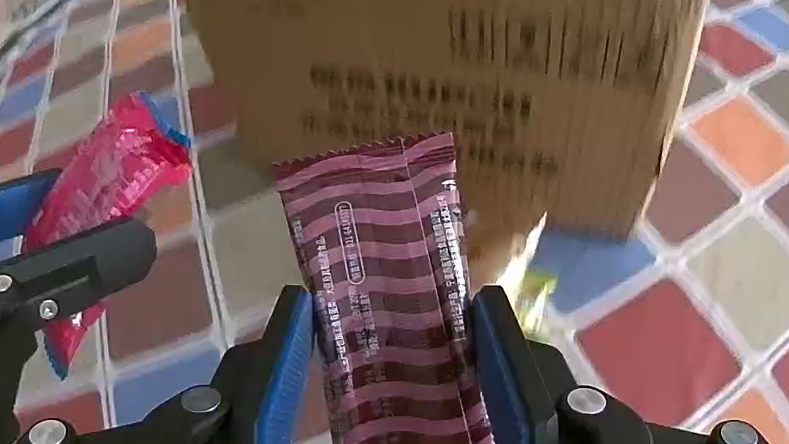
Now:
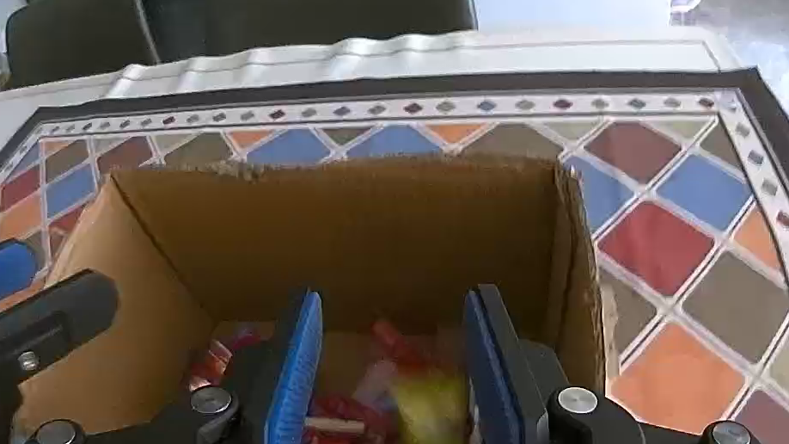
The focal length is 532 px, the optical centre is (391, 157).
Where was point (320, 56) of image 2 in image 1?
out of view
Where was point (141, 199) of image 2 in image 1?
out of view
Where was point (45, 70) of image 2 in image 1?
out of view
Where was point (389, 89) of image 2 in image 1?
out of view
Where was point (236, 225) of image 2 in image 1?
out of view
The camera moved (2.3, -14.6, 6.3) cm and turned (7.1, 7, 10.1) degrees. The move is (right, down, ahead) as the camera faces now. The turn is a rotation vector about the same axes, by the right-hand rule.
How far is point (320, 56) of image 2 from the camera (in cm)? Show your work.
In image 1: out of view, so can't triangulate
Depth by eye: about 63.2 cm
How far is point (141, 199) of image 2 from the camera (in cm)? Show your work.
In image 1: out of view, so can't triangulate
Depth by eye: about 26.3 cm
